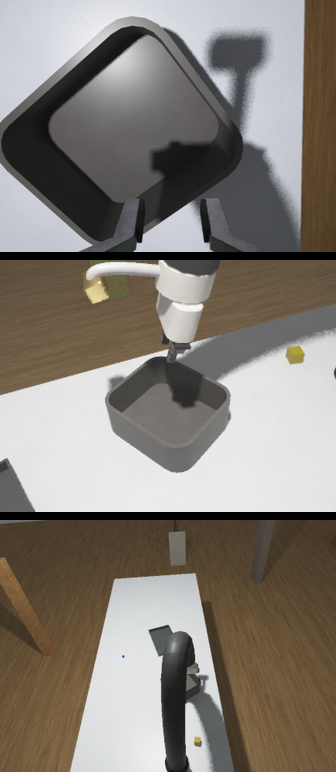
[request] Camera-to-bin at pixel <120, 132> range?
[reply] 0.232 m
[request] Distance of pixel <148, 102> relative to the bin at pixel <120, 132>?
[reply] 0.041 m
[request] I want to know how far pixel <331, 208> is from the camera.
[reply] 1.040 m
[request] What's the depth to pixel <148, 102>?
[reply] 0.224 m
